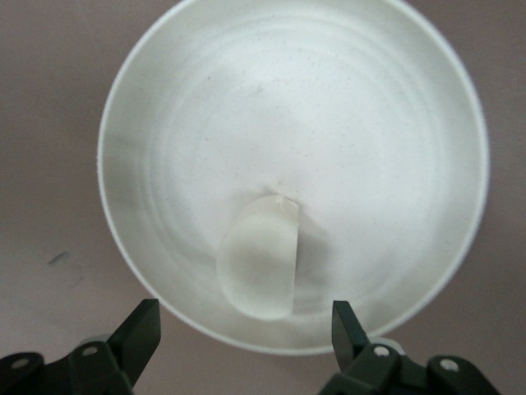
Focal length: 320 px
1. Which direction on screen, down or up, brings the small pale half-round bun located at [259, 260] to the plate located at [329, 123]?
Up.
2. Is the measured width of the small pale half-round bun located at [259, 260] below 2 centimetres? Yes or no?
No.
